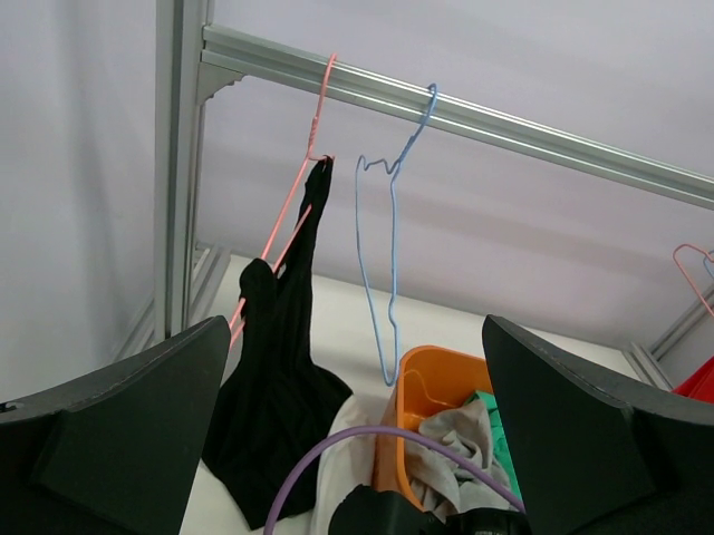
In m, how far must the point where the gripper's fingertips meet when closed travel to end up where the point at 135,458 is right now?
0.078

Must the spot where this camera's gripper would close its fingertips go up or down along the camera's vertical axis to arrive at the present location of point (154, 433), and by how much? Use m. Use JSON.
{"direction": "down", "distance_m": 0.018}

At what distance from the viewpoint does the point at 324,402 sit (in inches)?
25.92

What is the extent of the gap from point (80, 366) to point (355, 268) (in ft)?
1.858

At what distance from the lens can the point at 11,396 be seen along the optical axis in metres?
0.471

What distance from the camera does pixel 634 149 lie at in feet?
2.687

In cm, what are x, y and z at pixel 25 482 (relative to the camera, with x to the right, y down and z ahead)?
(-4.7, 2.9, 6.1)

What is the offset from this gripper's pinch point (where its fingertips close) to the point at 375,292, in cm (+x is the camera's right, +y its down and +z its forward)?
(3.8, 2.4, 84.9)

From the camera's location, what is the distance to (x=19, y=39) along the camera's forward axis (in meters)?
0.361

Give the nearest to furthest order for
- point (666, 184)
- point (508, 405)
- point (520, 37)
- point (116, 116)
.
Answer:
1. point (508, 405)
2. point (666, 184)
3. point (116, 116)
4. point (520, 37)

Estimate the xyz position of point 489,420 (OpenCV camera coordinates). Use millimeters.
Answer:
(184, 207, 618)

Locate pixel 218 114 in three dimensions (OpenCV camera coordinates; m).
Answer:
(-0.264, -0.299, 0.812)

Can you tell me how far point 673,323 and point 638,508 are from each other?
1260mm

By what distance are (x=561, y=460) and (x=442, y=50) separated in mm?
765

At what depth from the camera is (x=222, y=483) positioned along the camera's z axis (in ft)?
1.878

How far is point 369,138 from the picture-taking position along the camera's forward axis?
831 millimetres

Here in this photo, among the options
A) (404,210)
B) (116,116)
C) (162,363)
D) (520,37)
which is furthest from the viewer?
(404,210)

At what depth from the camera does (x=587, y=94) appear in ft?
2.504

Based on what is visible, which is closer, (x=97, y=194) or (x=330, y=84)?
(x=330, y=84)

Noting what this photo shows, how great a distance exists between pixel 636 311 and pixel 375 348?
681 millimetres

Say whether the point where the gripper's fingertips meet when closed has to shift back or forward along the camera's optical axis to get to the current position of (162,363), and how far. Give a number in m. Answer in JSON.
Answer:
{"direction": "back", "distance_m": 0.049}

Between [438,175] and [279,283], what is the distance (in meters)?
0.454

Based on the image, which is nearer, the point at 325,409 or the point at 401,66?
the point at 325,409

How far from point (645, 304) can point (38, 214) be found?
1.193m

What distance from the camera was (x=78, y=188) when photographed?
1.656ft

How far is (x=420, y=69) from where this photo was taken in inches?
29.38

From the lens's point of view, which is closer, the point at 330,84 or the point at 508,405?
the point at 508,405
